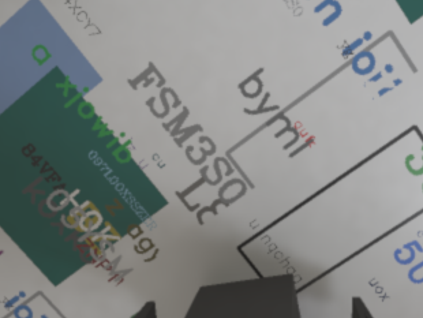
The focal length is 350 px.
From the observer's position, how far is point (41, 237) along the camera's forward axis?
16.0cm

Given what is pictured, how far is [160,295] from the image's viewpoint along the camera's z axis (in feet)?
0.499

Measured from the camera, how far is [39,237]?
160 millimetres

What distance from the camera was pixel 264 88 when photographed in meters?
0.128

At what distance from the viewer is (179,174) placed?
5.55 inches

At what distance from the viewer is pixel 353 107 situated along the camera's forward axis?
0.396ft

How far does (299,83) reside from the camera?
0.408ft

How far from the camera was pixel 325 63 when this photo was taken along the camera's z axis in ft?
0.397
